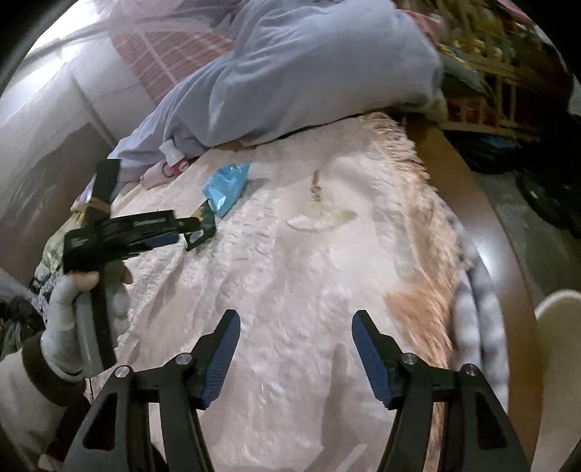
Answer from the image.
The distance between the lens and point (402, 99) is 22.4 centimeters.
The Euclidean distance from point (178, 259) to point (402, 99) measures 39.0 centimeters.
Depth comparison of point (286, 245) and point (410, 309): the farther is point (286, 245).
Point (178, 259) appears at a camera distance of 29.5 centimeters.
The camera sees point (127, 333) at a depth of 24.1 centimeters.
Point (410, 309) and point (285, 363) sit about 8.8 centimeters from each other.
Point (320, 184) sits 24.1 centimeters from the camera.
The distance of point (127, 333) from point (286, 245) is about 25.9 centimeters.
